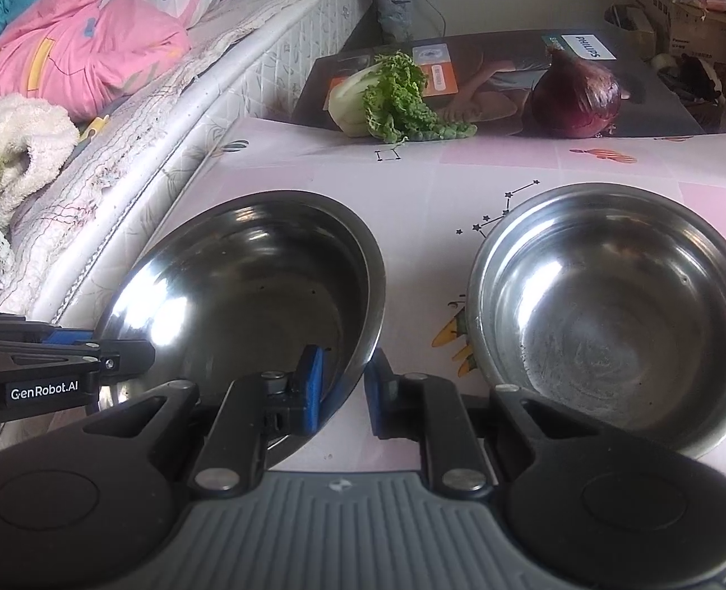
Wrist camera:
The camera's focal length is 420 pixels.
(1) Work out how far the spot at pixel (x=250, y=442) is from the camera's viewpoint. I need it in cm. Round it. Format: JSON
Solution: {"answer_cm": 7}
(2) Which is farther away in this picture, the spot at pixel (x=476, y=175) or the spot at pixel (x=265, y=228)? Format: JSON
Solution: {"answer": "spot at pixel (x=476, y=175)"}
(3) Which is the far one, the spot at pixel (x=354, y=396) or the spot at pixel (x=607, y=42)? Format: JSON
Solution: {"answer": "spot at pixel (x=607, y=42)"}
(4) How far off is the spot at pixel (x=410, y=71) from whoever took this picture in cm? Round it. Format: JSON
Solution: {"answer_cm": 41}
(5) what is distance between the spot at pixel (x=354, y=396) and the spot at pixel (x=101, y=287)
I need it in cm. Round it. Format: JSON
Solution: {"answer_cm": 36}
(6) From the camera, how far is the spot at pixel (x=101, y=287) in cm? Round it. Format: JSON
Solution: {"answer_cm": 42}
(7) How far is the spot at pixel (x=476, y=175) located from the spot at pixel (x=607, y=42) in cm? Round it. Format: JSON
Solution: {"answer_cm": 48}
